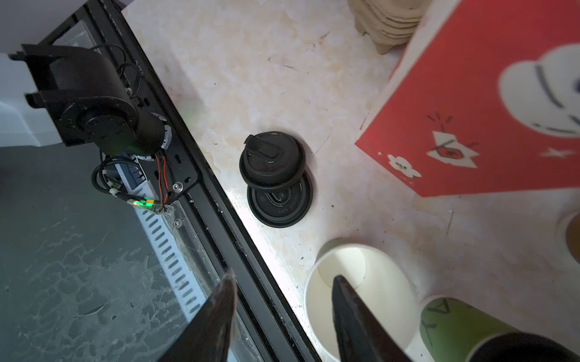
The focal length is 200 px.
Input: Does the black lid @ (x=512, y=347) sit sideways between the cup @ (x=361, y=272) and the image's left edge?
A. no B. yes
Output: A.
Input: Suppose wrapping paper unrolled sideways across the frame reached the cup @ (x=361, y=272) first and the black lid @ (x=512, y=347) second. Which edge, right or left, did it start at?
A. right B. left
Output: B.
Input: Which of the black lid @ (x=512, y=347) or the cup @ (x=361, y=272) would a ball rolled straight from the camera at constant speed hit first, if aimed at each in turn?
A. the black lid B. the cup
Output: A.
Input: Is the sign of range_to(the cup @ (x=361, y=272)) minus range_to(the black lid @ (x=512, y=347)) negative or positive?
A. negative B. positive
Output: B.
